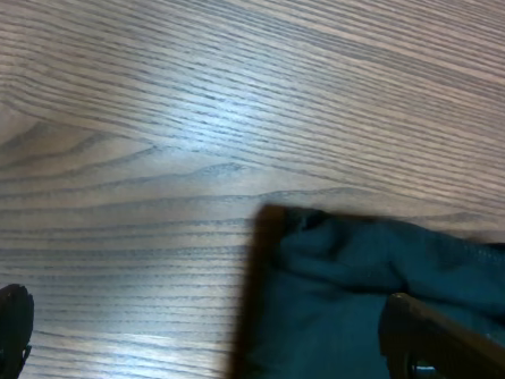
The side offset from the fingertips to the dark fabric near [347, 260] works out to 88 mm right.
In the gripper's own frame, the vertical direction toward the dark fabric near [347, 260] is down.
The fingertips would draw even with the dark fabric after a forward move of 114 mm.
